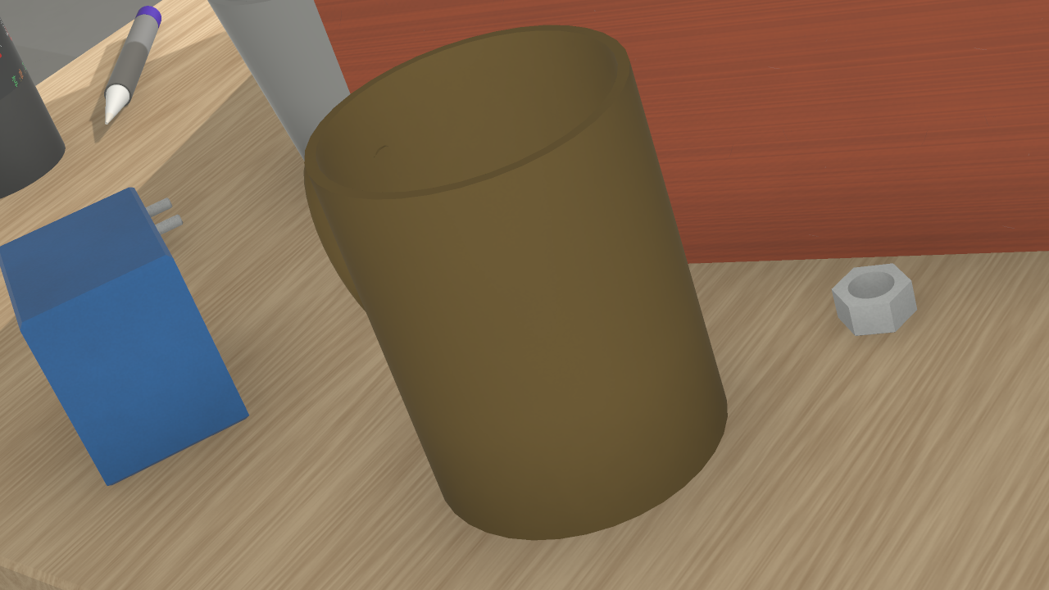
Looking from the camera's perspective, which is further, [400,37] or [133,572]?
[400,37]

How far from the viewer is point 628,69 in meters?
0.386

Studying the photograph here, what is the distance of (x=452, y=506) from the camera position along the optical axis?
436 millimetres

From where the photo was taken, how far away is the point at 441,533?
433mm

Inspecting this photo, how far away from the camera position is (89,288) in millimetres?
472

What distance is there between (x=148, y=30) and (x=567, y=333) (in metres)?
0.498

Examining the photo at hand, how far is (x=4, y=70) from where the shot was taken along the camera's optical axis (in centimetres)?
70.3

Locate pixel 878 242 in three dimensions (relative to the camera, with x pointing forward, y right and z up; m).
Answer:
(0.477, 0.104, 0.016)

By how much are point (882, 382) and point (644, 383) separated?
7.2cm

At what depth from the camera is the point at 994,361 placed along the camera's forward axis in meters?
0.425

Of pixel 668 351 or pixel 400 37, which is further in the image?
pixel 400 37

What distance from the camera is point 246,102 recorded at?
72.5 cm

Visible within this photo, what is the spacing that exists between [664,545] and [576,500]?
2.5 centimetres

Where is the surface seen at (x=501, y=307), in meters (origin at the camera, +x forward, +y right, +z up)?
(0.378, -0.005, -0.003)

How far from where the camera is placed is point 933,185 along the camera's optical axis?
45.9 centimetres

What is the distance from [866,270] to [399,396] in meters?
0.144

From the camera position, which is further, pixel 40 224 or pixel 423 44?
pixel 40 224

